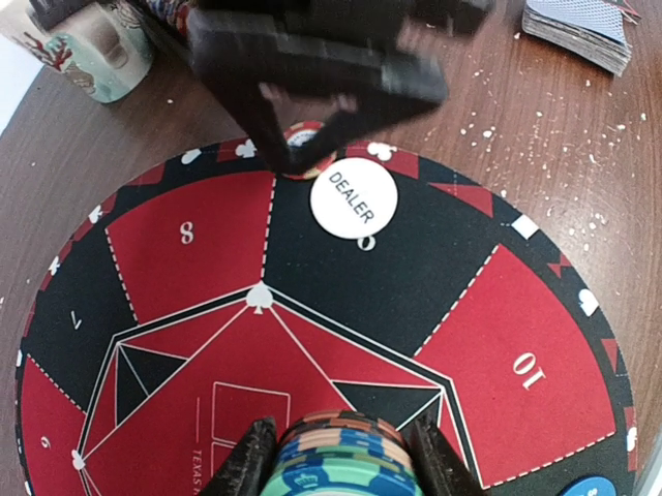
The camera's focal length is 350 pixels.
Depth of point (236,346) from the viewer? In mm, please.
183 mm
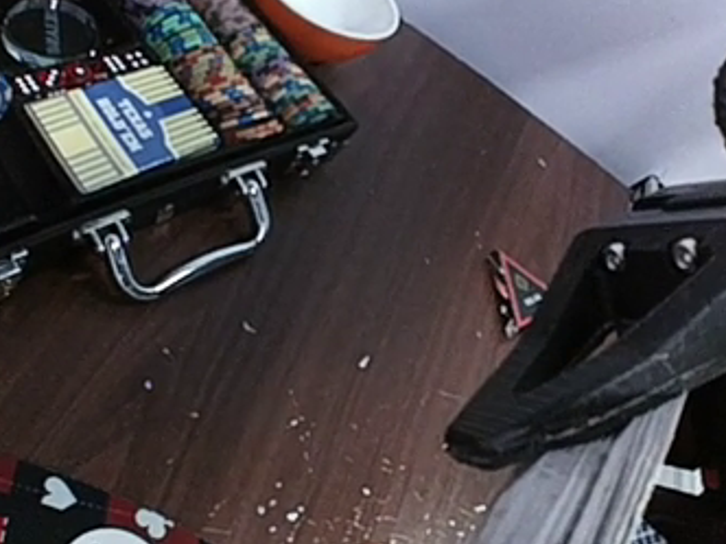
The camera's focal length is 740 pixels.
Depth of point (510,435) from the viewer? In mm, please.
121 mm
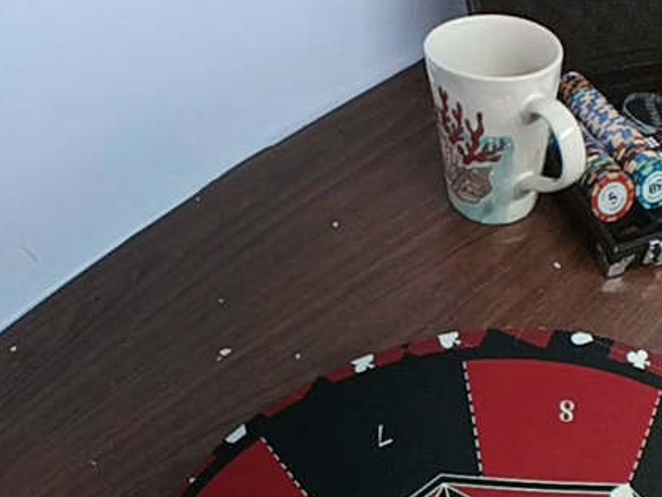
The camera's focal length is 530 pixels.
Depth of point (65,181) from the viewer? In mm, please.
427 mm
